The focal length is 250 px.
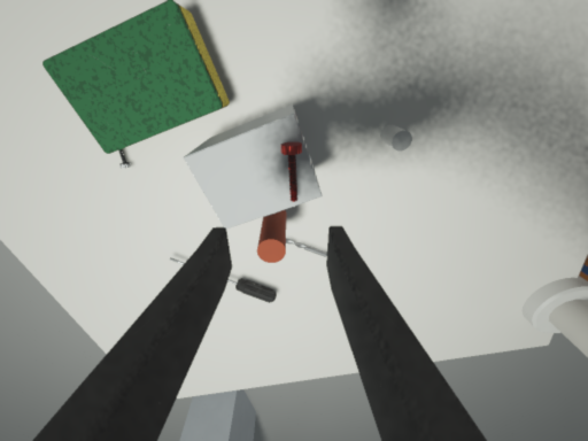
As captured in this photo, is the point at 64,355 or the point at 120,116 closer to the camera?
the point at 120,116

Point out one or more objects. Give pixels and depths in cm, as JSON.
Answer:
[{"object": "box", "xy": [253, 169], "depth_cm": 18.6}, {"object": "bolt", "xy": [292, 151], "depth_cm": 16.6}, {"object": "sponge", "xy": [139, 77], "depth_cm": 19.0}, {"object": "cylinder", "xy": [272, 238], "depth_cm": 22.0}, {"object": "cap", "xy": [396, 137], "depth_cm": 21.7}, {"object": "screwdriver", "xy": [249, 288], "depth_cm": 31.9}]

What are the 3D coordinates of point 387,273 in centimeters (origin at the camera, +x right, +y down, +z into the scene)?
(12.2, 7.0, 33.2)

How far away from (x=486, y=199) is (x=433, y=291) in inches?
5.47

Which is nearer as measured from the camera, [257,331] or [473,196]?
[473,196]

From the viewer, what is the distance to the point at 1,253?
1.025 metres

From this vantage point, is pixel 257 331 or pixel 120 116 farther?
pixel 257 331

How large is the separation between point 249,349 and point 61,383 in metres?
1.809

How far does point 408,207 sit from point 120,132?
28.7cm

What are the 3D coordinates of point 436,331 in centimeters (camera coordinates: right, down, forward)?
(21.9, 17.0, 39.0)

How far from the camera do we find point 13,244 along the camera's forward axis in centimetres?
29.8

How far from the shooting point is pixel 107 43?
0.588 feet

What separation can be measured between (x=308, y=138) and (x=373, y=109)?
0.065 metres

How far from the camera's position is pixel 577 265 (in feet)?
1.090

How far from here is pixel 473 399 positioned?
1.646 metres

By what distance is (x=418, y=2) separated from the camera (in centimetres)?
19.9

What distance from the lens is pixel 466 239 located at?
30.9cm

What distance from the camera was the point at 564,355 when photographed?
143.9cm
